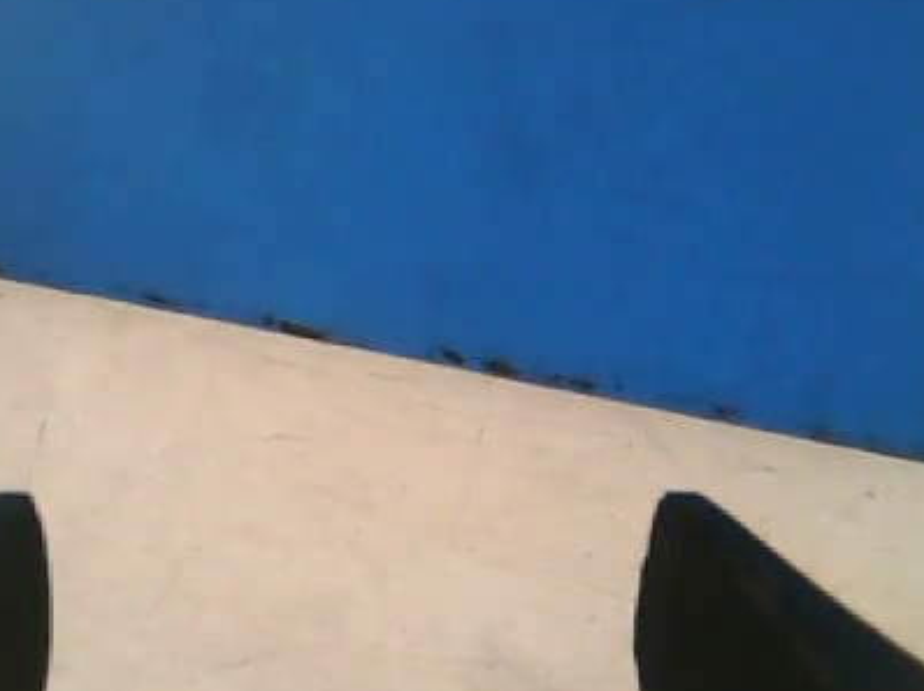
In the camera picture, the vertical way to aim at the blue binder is up.
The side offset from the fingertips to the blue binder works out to 4 centimetres right.
